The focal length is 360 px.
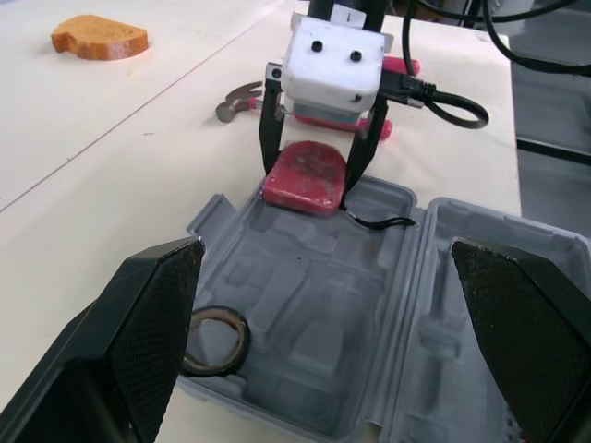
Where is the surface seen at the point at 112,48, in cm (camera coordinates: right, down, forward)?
(-23.0, -21.4, 45.0)

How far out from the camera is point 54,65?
0.450 metres

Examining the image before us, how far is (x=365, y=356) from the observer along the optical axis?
0.660 feet

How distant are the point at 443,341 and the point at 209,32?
1.742 feet

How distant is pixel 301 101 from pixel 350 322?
0.128 meters

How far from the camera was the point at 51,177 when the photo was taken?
30.6 cm

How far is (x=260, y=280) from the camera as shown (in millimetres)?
233

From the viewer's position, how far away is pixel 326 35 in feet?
0.588

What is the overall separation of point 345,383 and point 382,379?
0.064 ft

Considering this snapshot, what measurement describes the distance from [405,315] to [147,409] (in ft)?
0.571

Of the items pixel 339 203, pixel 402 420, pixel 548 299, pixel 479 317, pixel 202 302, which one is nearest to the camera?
pixel 548 299

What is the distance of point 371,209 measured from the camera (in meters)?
0.284

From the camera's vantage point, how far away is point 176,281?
0.080 meters

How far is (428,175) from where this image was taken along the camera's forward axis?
0.329m

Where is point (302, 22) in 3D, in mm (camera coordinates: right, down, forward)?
(3, -100, 183)

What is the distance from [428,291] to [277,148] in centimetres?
14.7

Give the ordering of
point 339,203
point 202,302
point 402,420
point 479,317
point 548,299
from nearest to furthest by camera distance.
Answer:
1. point 548,299
2. point 479,317
3. point 402,420
4. point 202,302
5. point 339,203

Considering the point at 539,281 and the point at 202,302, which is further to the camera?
the point at 202,302

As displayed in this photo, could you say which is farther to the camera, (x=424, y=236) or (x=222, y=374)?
(x=424, y=236)

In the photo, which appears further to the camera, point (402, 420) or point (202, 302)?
point (202, 302)

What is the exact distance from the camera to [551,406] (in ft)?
0.205

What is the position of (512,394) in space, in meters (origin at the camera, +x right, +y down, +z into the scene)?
(0.045, 0.036, 0.074)

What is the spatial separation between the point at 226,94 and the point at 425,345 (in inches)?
13.30
